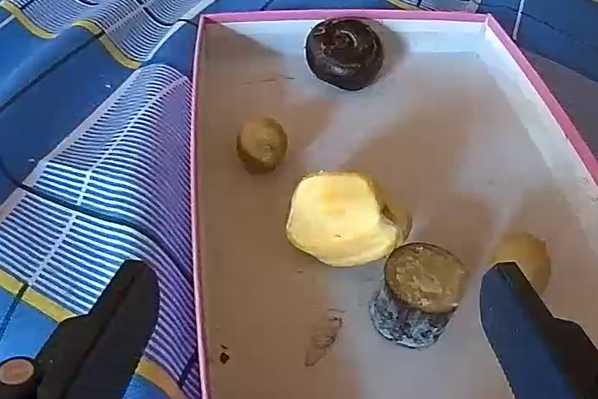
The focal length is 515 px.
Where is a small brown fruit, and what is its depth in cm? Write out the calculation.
Location: (262, 142)
Opposite edges: (261, 117), (261, 173)
Apparent span = 173 - 117 = 56 px
Physical span ≈ 2.6 cm
Distance = focal length * physical span / apparent span = 515 * 2.6 / 56 = 23.9 cm
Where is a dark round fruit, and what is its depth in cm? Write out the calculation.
Location: (344, 53)
Opposite edges: (305, 54), (385, 54)
Apparent span = 385 - 305 = 80 px
Physical span ≈ 4.5 cm
Distance = focal length * physical span / apparent span = 515 * 4.5 / 80 = 29.0 cm
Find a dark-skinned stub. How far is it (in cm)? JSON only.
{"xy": [419, 294], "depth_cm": 17.5}
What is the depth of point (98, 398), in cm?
7.4
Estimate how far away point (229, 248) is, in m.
0.21
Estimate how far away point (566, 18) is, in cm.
40.1
